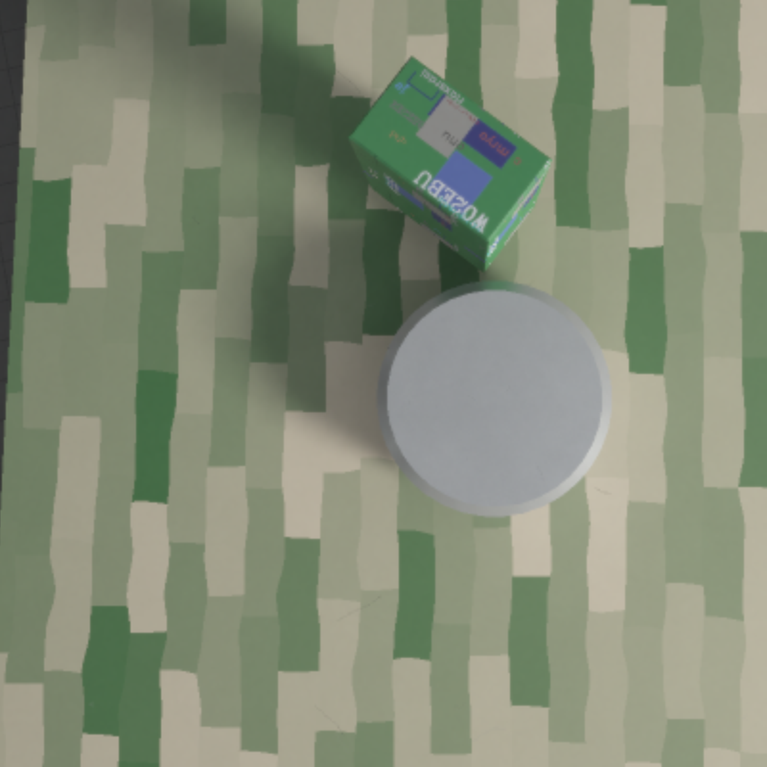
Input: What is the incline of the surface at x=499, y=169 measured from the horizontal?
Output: 0 deg
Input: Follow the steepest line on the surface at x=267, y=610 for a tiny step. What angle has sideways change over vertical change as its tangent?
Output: 90 deg
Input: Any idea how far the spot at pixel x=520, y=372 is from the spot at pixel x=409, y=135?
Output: 10 centimeters
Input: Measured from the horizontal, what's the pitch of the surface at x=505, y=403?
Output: 0 deg
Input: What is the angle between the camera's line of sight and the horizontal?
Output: 85 deg
